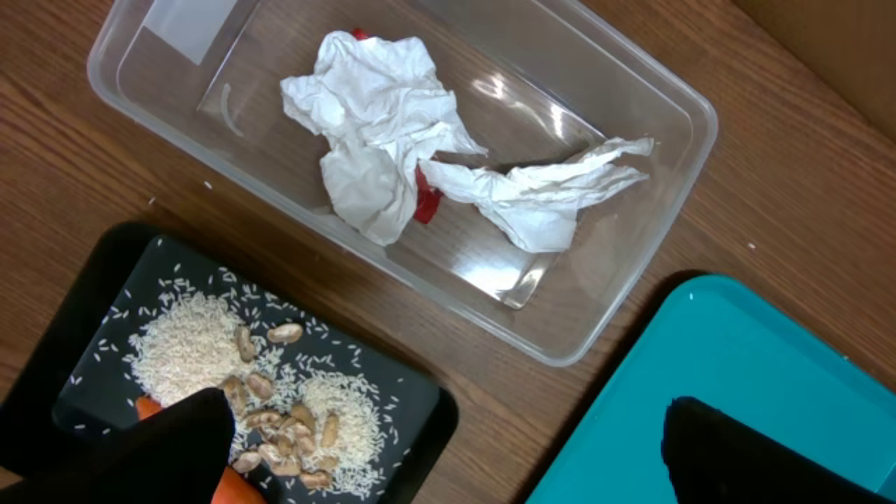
Query: How far away is the black tray located at (135, 258) from the hand's fingertips?
Result: About 327 mm straight-line.
